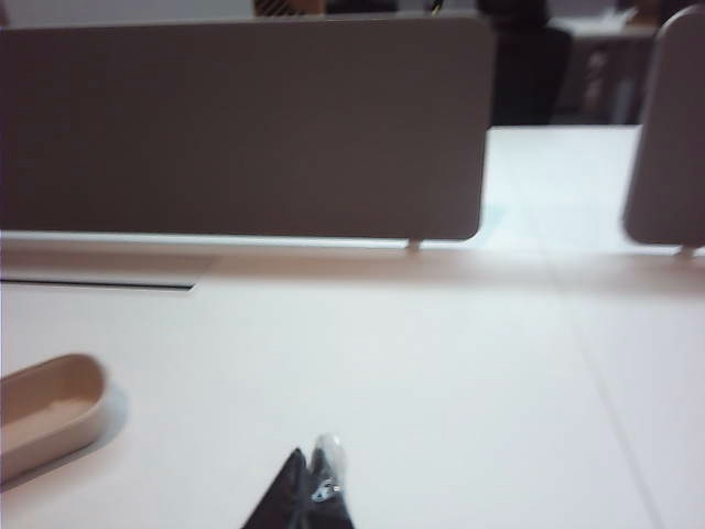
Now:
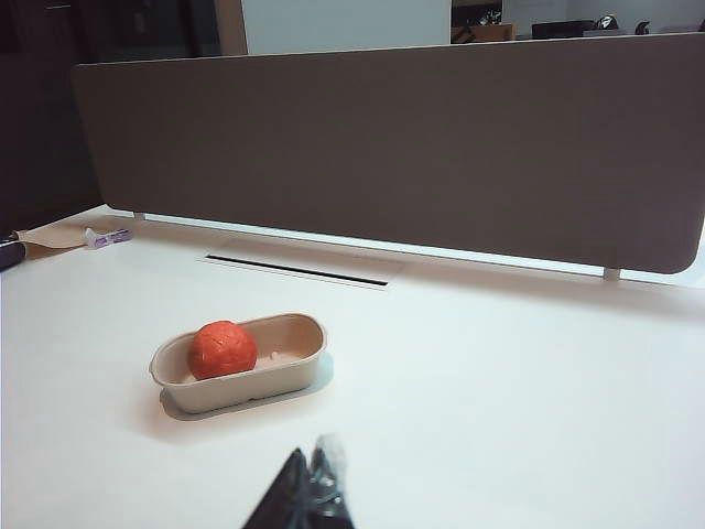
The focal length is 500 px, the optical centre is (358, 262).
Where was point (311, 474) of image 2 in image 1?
on the gripper
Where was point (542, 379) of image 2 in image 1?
[348, 374]
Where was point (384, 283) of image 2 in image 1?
[189, 287]
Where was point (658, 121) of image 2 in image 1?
[432, 99]
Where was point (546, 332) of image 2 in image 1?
[353, 318]
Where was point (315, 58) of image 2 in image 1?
[60, 33]
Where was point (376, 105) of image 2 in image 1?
[145, 86]
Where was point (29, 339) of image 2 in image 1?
out of view
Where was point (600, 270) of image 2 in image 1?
[404, 242]
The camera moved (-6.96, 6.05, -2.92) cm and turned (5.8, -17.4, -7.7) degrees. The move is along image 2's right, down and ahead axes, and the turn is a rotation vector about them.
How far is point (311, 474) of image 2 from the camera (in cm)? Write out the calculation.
Same point in image 1: it moves with the camera, so can't triangulate
Depth by eye: about 8.5 cm
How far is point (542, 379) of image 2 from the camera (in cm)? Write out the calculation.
Same point in image 1: (348, 374)
Lens distortion: small
Corrected for the turn = (348, 374) rotated by (-5.8, 17.4, 7.7) degrees = (485, 442)
Shift in y = 442 - 379 = 63 px
Pixels from centre = 442 - 262 = 180 px
Depth = (focal length * move down - pixels from centre * move ahead) / shift = (500 * 6.05 - 180 * (-2.92)) / 63 = (3025 - (-525.6)) / 63 = 3550.6 / 63 = 56.4 cm
